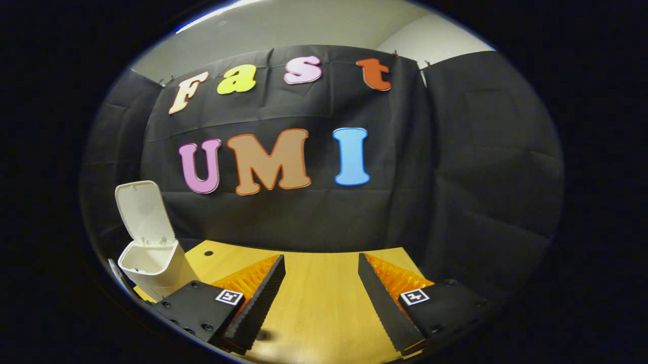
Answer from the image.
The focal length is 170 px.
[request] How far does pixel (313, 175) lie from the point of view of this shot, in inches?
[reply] About 28.4 in.
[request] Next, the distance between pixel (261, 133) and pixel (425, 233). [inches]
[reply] About 40.5 in.
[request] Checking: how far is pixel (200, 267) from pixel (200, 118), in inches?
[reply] About 33.5 in.
